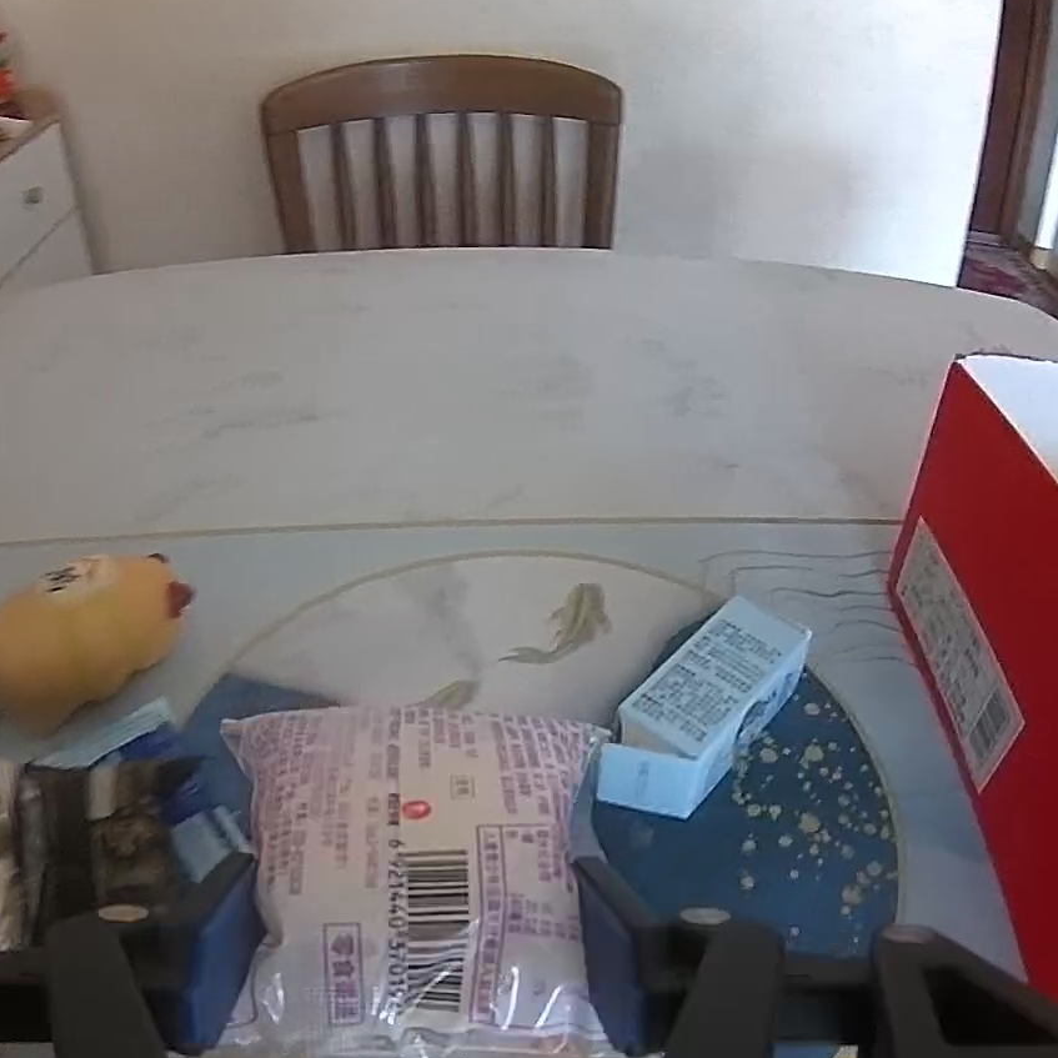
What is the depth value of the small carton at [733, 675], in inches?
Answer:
11.3
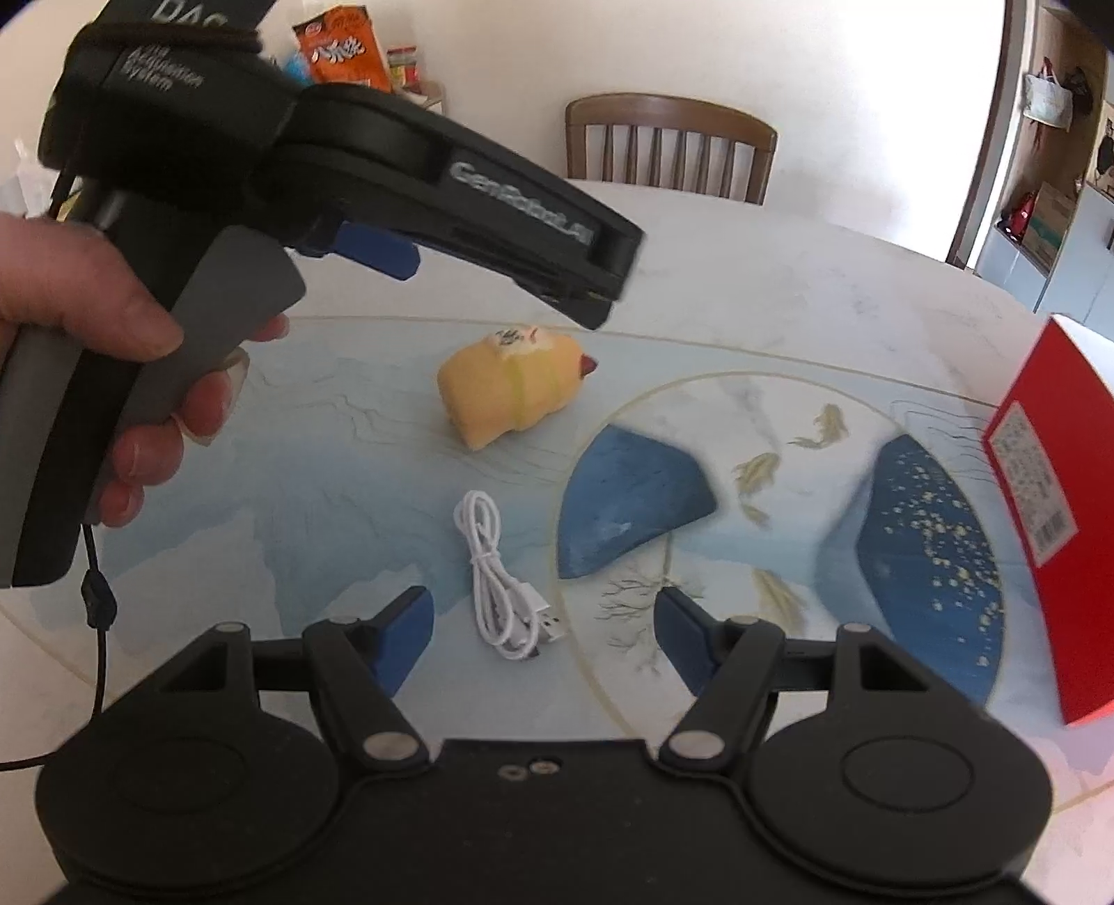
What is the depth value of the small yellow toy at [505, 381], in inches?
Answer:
9.3
